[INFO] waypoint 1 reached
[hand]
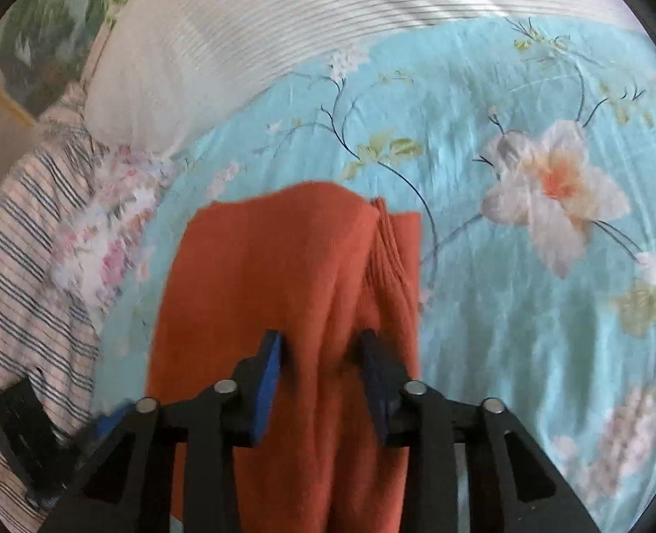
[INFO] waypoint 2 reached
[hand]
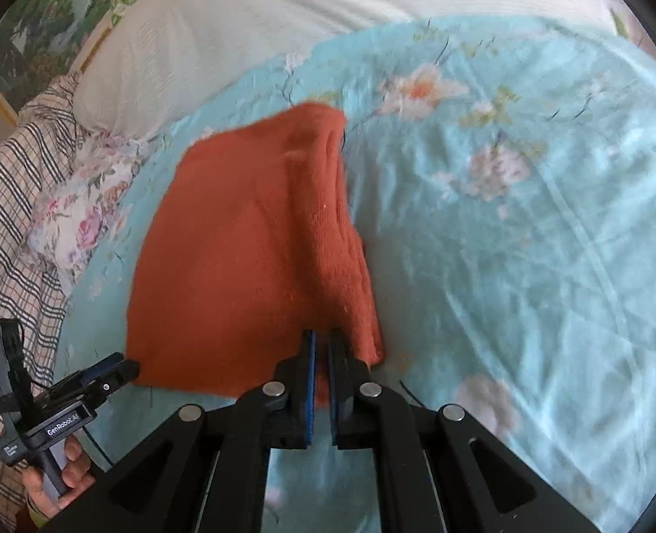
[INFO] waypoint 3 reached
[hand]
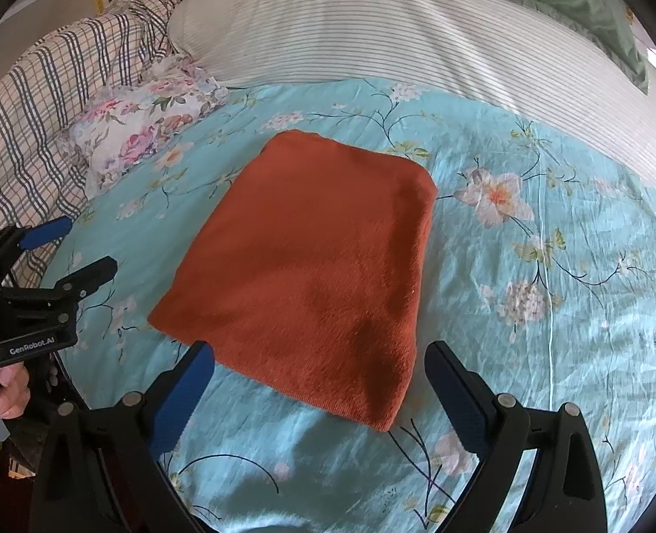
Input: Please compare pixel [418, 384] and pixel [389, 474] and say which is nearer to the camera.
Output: pixel [389, 474]
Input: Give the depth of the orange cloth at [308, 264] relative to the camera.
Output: 227mm
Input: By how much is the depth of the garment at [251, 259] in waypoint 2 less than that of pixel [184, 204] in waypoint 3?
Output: 195mm
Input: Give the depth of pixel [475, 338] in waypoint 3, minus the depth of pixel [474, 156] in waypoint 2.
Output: 29mm
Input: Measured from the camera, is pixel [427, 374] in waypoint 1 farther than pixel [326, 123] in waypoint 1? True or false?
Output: false
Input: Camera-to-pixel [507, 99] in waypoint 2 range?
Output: 172mm
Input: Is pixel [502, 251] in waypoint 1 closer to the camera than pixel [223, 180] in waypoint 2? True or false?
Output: true
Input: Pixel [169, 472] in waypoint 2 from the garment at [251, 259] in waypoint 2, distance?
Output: 139mm
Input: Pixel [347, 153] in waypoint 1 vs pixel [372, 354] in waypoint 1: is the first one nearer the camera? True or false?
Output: false
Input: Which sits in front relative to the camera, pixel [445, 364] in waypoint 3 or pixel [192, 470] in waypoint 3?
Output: pixel [445, 364] in waypoint 3
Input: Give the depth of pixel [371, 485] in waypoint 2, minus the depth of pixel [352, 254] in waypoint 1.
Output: -51mm
